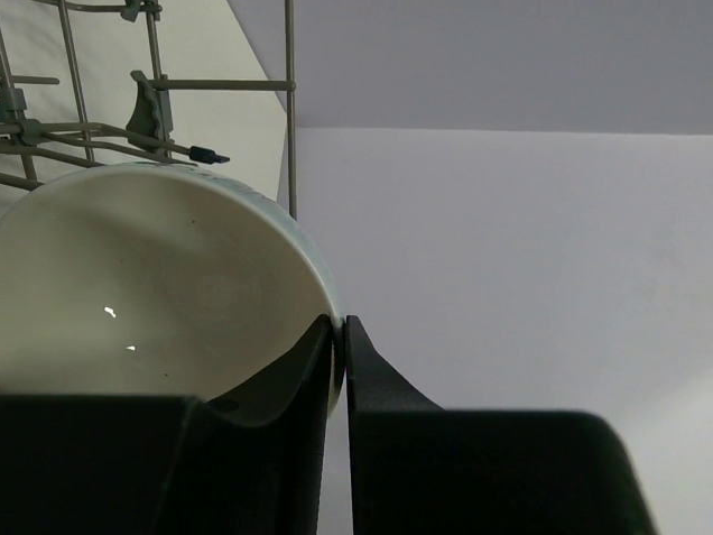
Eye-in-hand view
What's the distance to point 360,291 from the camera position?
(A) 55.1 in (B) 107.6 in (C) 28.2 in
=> C
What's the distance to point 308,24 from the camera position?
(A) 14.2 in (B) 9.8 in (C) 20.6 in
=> C
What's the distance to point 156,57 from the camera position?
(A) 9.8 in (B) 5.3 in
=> A
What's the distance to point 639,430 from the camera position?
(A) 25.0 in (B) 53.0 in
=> A
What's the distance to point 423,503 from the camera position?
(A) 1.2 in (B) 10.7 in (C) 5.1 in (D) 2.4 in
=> A
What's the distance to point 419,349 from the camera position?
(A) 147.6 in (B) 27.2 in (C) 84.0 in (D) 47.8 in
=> B
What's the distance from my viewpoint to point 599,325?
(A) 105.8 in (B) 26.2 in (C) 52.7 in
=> B
